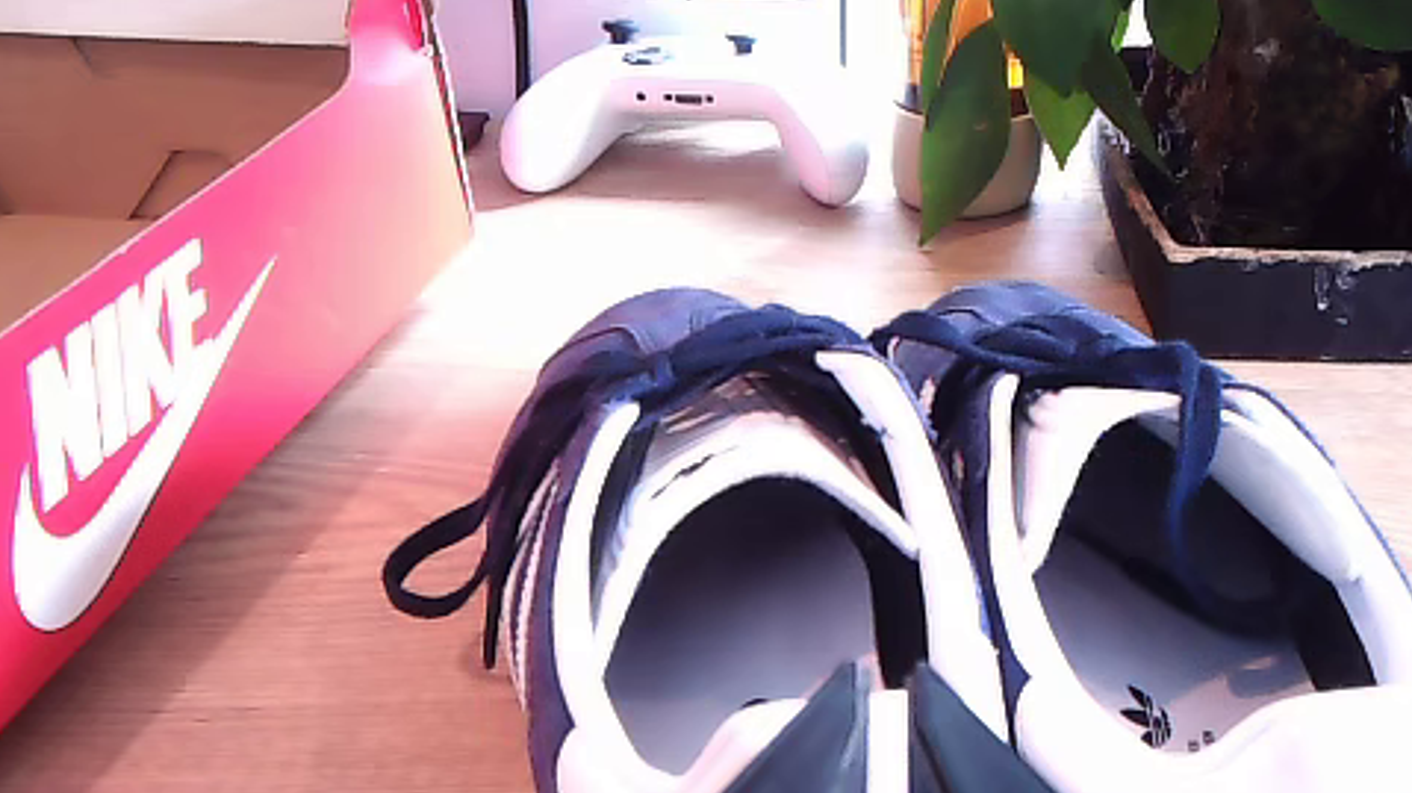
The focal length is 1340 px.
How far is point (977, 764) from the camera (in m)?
0.106
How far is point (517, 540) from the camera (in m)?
0.298
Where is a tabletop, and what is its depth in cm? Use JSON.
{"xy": [284, 708], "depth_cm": 31.5}
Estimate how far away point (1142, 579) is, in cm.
28.6
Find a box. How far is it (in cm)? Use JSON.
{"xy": [172, 340], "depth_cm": 32.6}
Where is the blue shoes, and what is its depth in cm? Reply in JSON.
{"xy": [997, 591], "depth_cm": 23.5}
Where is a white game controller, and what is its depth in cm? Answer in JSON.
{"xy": [676, 110], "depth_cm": 58.4}
